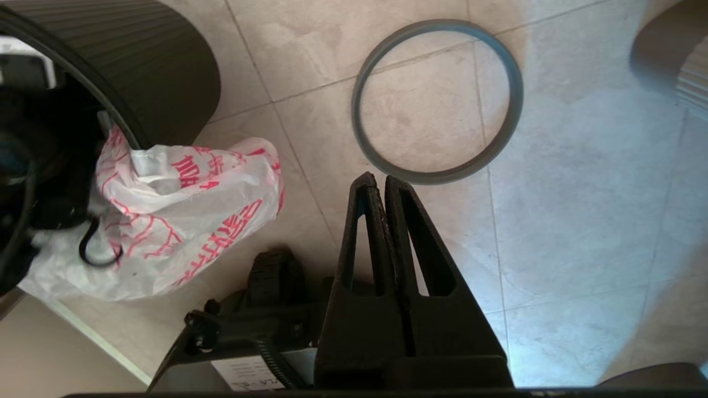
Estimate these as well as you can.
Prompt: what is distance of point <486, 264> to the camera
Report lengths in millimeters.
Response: 732 millimeters

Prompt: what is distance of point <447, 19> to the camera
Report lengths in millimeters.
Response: 472 millimeters

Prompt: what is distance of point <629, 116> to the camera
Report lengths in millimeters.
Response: 550 millimeters

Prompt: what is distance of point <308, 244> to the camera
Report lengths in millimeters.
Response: 708 millimeters

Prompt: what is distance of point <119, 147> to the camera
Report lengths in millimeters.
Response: 315 millimeters

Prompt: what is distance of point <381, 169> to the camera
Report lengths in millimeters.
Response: 595 millimeters

